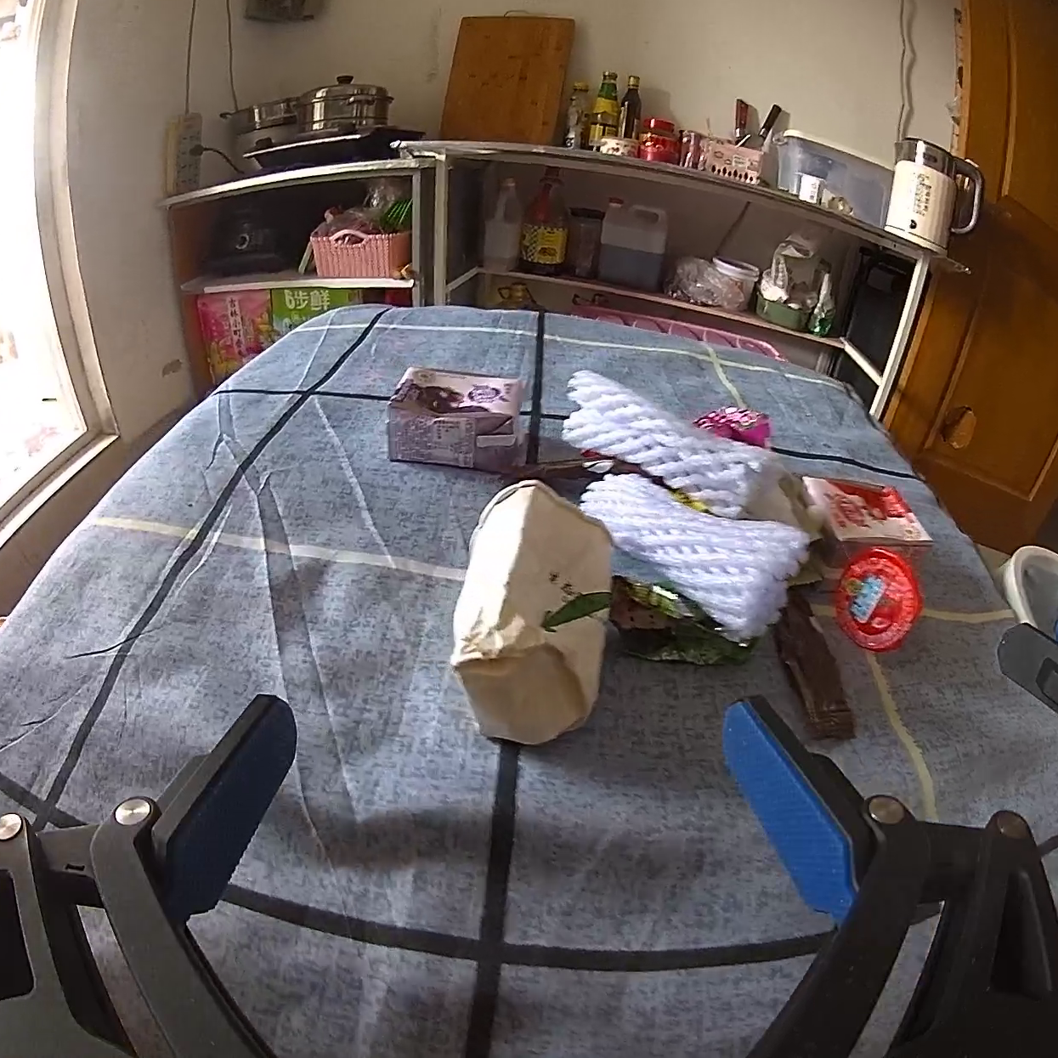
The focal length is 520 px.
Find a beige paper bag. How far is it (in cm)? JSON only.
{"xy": [530, 615], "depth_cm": 16.8}
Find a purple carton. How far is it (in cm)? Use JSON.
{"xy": [453, 415], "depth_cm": 27.1}
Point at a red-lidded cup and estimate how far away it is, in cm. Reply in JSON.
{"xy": [879, 599], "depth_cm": 20.0}
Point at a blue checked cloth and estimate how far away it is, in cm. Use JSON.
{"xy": [262, 599], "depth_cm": 20.7}
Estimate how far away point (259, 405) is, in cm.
33.1
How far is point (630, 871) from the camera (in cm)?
13.4
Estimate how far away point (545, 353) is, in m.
0.434
